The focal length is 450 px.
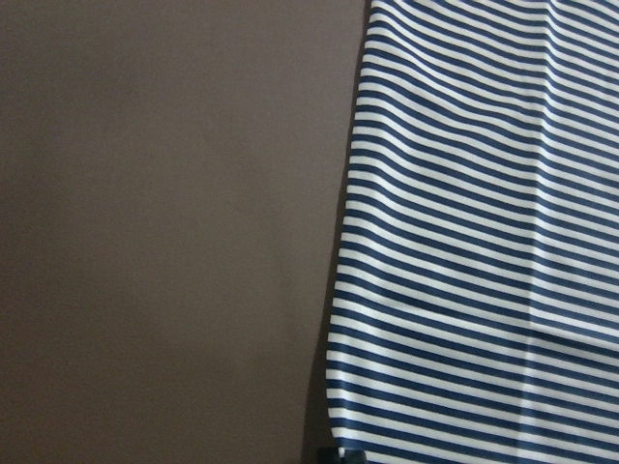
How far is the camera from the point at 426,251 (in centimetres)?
18.6

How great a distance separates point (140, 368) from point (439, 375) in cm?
11.2

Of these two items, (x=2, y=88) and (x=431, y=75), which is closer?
(x=2, y=88)

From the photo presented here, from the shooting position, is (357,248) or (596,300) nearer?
(357,248)

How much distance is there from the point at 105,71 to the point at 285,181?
7.9 centimetres

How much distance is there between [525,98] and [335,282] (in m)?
0.128

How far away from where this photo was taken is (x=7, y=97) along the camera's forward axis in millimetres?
162

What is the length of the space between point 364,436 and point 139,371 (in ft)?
0.276

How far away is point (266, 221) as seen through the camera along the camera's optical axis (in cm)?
17.3

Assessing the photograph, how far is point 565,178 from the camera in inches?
8.13

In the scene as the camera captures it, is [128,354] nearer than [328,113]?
Yes

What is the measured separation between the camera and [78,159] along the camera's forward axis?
0.536 feet

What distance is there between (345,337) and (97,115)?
12.5cm

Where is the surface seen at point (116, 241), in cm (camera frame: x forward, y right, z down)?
(16.2, -7.0, 0.2)

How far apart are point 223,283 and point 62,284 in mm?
55

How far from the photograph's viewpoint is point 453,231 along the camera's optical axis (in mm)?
190

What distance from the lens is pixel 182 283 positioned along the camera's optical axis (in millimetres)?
164

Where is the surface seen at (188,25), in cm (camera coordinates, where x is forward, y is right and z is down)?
(17.9, -4.8, -8.3)

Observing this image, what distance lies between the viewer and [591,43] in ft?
0.736

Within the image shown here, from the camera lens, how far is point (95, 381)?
0.154 m

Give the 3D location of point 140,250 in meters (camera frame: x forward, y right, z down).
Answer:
(0.163, -0.061, 0.006)
